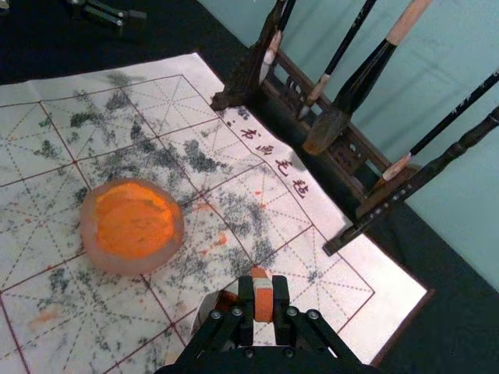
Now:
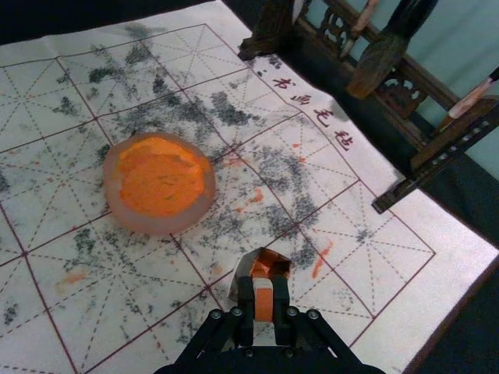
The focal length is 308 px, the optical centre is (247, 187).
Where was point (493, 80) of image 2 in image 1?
[412, 154]
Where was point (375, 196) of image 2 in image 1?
[326, 240]
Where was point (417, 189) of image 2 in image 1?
[362, 234]
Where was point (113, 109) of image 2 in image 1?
[92, 153]
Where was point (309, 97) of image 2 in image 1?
[272, 148]
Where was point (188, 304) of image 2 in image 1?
[154, 340]
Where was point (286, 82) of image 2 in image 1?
[252, 133]
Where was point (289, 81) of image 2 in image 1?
[255, 132]
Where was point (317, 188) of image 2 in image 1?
[275, 233]
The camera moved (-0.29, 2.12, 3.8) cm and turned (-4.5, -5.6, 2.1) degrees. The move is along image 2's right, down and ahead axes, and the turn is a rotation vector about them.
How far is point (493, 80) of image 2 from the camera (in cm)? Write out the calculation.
In image 1: (412, 154)
Lens distortion: small
With the camera's turn undone = (412, 154) rotated by (4.5, 5.6, -2.1) degrees = (454, 119)
Disparity in x = 454 - 493 = -39 px
Pixels from centre = 454 - 247 = 207 px
Depth = (focal length * move right - pixels from centre * move ahead) / disparity = (308 * (-0.29) - 207 * 3.8) / (-39) = (-89.32 - 786.6) / (-39) = -875.92 / (-39) = 22.5 cm
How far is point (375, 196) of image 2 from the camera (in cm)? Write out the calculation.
In image 1: (326, 240)
Lens distortion: small
With the camera's turn undone = (326, 240) rotated by (4.5, 5.6, -2.1) degrees = (360, 213)
Disparity in y = 213 - 196 = 17 px
Pixels from centre = 213 - 187 = 26 px
Depth = (focal length * move down - pixels from centre * move ahead) / disparity = (308 * 2.12 - 26 * 3.8) / 17 = (652.96 - 98.8) / 17 = 554.16 / 17 = 32.6 cm
